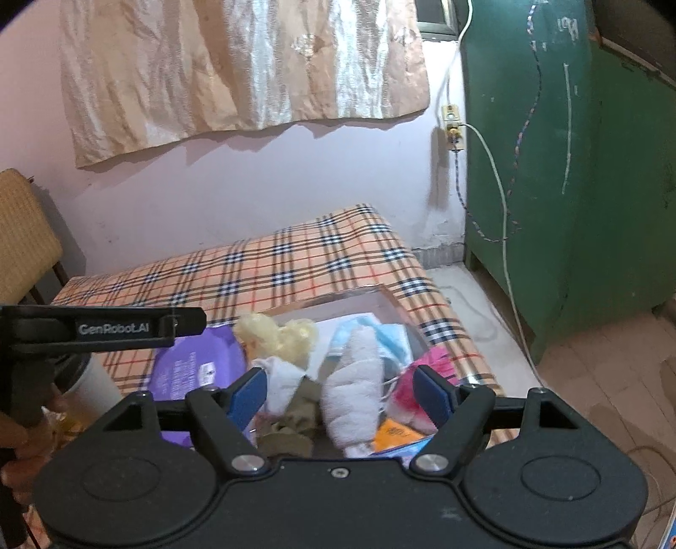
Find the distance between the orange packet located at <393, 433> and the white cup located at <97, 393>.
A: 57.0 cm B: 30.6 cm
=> B
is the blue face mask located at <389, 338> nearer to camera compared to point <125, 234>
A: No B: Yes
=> B
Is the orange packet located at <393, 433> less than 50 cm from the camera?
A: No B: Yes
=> B
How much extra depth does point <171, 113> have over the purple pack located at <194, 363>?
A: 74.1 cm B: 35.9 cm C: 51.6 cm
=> C
